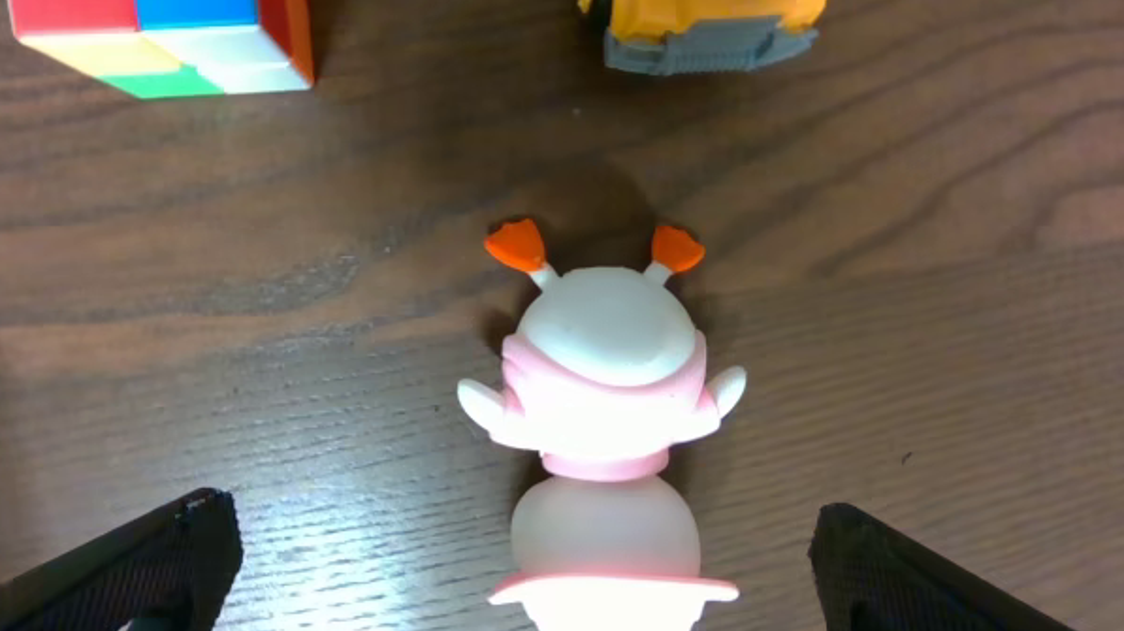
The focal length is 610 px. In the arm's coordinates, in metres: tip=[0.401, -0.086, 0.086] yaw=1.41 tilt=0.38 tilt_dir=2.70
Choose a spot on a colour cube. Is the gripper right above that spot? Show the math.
Colour cube: at (168, 40)
Going straight down, the gripper lands at: (493, 436)
Gap right in the picture ≈ -0.072 m
Gap up in the picture ≈ 0.093 m
Picture right, in the arm's axes = (cos(yaw), sin(yaw)) = (cos(1.41), sin(1.41)) = (0.160, 0.987)
Picture up, in the arm's axes = (-sin(yaw), cos(yaw)) = (-0.987, 0.160)
Move = gap right × picture right + gap up × picture up = -0.072 × (0.160, 0.987) + 0.093 × (-0.987, 0.160) = (-0.103, -0.056) m
Goal = tip + move = (0.401, -0.086) + (-0.103, -0.056) = (0.298, -0.142) m
Length of the move = √((-0.103)² + (-0.056)²) = 0.117 m
Lined up (within 0.02 m)? 0.117 ≥ 0.02, so no
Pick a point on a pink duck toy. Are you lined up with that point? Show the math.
Pink duck toy: at (607, 398)
Going straight down, the gripper lands at: (493, 436)
Gap right in the picture ≈ 0.026 m
Gap up in the picture ≈ 0.012 m
Picture right, in the arm's axes = (cos(yaw), sin(yaw)) = (cos(1.41), sin(1.41)) = (0.160, 0.987)
Picture up, in the arm's axes = (-sin(yaw), cos(yaw)) = (-0.987, 0.160)
Move = gap right × picture right + gap up × picture up = 0.026 × (0.160, 0.987) + 0.012 × (-0.987, 0.160) = (-0.008, 0.028) m
Goal = tip + move = (0.401, -0.086) + (-0.008, 0.028) = (0.393, -0.058) m
Length of the move = √((-0.008)² + 0.028²) = 0.029 m
Lined up (within 0.02 m)? 0.029 ≥ 0.02, so no
